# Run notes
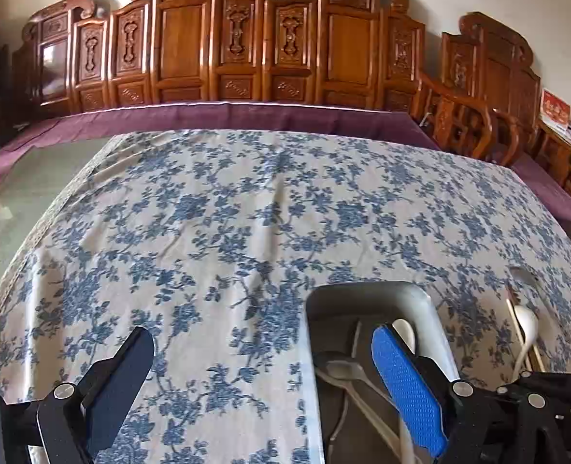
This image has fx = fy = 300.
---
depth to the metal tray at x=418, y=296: 25 cm
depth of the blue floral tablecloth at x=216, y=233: 37 cm
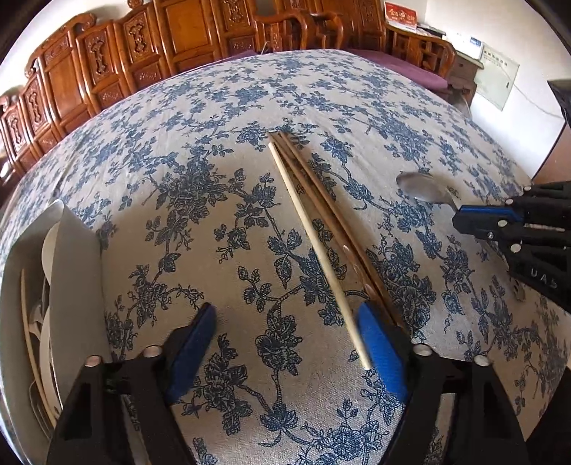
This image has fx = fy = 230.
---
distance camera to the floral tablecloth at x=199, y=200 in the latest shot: 17 cm
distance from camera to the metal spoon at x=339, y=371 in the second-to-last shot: 23 cm
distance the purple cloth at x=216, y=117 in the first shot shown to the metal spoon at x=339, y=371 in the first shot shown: 95 cm
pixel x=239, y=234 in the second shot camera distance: 15 cm
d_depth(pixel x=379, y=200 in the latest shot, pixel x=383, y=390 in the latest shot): 7 cm
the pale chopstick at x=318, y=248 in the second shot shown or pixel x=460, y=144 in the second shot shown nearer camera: The pale chopstick at x=318, y=248 in the second shot shown
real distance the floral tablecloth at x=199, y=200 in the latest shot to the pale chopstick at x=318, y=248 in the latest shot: 10 cm
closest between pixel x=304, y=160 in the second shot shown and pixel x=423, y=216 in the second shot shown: Pixel x=423, y=216 in the second shot shown
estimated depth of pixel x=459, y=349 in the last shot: 10 cm
